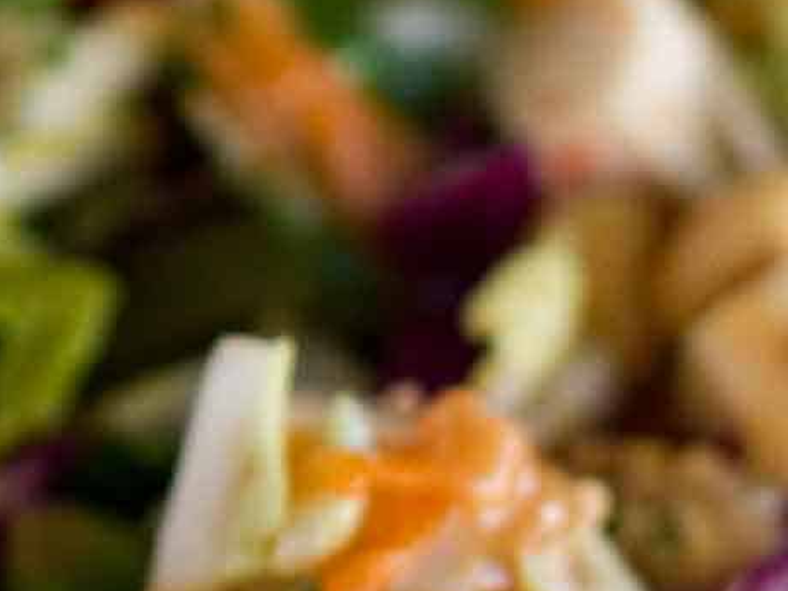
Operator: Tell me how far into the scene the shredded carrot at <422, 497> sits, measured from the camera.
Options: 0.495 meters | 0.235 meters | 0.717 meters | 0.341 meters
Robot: 0.341 meters
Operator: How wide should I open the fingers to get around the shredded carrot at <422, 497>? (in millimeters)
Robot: 8 millimeters
